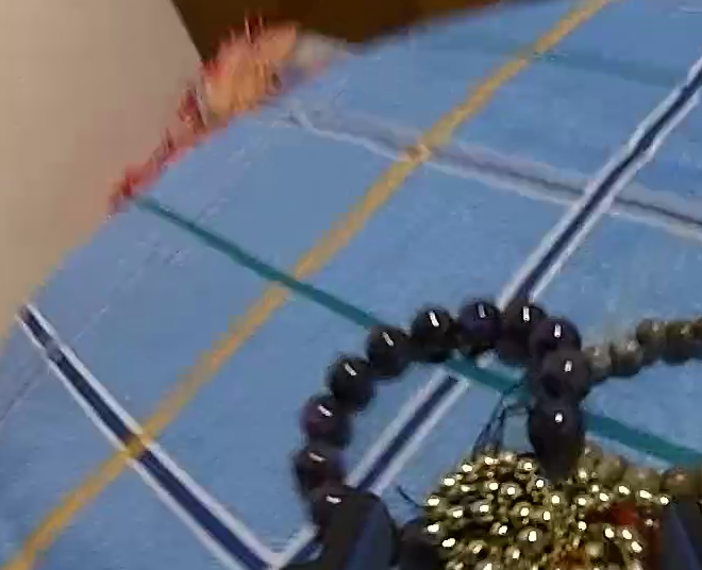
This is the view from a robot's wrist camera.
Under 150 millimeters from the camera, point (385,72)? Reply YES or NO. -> NO
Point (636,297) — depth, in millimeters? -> 170
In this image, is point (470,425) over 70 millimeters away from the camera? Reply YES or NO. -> YES
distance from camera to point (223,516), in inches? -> 6.8
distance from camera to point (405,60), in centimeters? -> 31.9
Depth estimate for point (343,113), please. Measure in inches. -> 11.9
